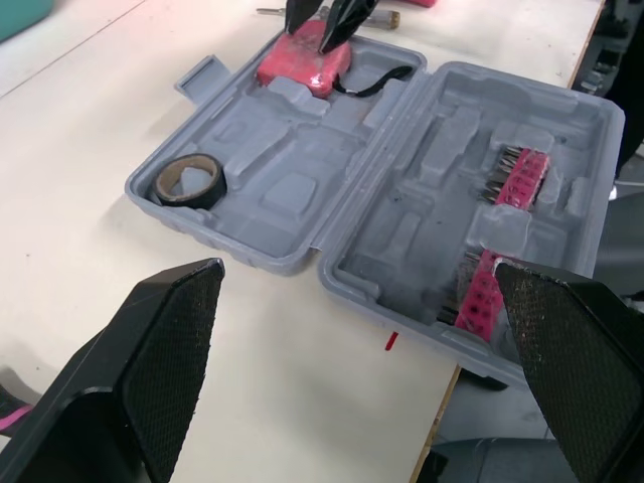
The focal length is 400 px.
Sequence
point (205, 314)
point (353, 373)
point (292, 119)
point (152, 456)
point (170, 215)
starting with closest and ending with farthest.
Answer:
point (152, 456) < point (205, 314) < point (353, 373) < point (170, 215) < point (292, 119)

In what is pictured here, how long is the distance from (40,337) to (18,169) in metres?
0.138

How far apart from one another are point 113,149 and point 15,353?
0.476 ft

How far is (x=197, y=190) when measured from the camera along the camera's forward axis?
23.8cm

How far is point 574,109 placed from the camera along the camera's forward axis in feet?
0.833

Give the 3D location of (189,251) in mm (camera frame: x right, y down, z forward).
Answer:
(-75, 6, 223)

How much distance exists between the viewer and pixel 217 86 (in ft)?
0.927

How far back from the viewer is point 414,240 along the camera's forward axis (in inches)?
8.47

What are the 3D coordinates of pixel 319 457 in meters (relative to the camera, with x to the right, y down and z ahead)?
(-0.001, 0.092, 0.165)

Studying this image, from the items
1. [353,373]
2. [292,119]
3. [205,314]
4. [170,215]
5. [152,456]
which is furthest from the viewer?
[292,119]

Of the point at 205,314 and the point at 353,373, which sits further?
the point at 353,373

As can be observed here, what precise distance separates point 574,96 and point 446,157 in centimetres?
10.1

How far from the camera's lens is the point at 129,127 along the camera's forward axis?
0.945 feet

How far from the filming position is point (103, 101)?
0.309 metres

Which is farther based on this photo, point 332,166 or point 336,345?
point 332,166

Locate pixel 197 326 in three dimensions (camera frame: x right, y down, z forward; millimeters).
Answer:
(-26, 18, 83)

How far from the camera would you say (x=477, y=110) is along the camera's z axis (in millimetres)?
268

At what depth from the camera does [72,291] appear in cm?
21.4

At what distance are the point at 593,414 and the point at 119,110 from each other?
336mm

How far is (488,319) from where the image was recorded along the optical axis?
178 mm

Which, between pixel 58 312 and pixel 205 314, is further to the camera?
pixel 58 312

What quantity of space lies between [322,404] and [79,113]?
28.5 cm

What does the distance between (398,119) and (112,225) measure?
0.190 m
